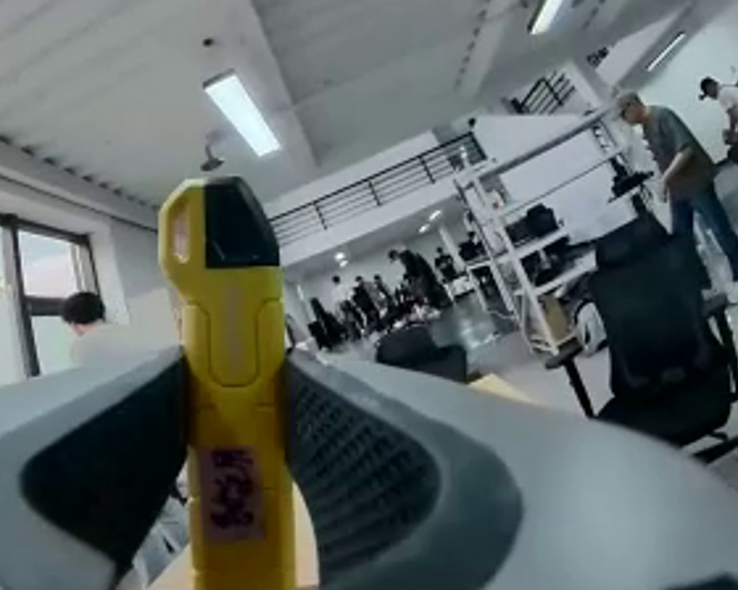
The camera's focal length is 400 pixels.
Operator: what depth is the utility knife located at x=222, y=478 at
Robot: 10 cm
Operator: Depth to the spot at pixel x=51, y=354, please.
Robot: 222 cm
Operator: Please tell me the depth of the spot at pixel x=88, y=198 as seen from the camera.
Robot: 247 cm
Operator: From the camera's point of view, which is nearer: the spot at pixel x=391, y=478 or the spot at pixel x=141, y=114?
Robot: The spot at pixel x=391, y=478
Operator: For this image, is the spot at pixel x=312, y=212 less than 300 cm away from the camera? Write 1 for yes and 0 for no.
Robot: 0
